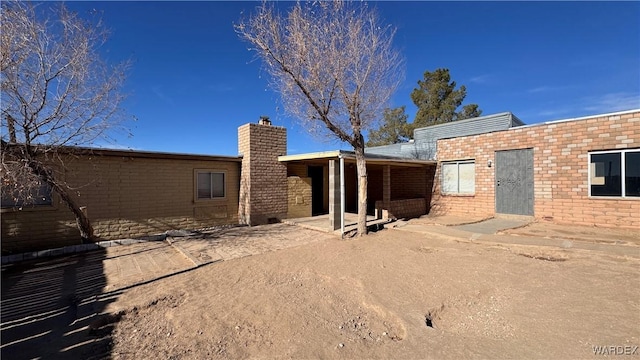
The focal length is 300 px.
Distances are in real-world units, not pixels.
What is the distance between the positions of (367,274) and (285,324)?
2195mm

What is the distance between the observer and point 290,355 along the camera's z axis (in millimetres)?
2941

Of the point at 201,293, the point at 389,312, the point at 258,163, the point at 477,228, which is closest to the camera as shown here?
the point at 389,312

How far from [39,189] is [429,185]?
43.4ft

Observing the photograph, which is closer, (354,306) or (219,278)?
(354,306)

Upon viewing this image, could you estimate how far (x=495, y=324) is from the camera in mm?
3492

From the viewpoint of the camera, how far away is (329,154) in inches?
356

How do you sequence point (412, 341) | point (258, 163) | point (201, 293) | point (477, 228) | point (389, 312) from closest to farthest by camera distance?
point (412, 341), point (389, 312), point (201, 293), point (477, 228), point (258, 163)

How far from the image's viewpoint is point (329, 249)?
23.8 feet

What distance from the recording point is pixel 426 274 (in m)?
5.29

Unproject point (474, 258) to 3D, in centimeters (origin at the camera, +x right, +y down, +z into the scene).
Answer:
(317, 161, 615)

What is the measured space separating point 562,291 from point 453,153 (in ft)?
28.9

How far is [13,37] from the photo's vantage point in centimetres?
584

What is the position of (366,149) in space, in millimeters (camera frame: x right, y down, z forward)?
(2819, -1849, 18172)

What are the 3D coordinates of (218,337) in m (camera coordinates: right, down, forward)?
(-1.12, 1.74, 3.31)

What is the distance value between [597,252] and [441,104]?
21731 millimetres

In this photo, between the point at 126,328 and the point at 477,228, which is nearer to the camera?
the point at 126,328

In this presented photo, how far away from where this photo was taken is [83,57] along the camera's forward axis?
22.3 ft

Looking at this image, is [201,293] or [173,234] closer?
[201,293]

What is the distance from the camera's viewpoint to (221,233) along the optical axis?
31.2 feet

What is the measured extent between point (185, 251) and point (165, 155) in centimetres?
356

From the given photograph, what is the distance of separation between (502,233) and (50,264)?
36.1 feet

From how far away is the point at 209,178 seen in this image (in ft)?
33.9
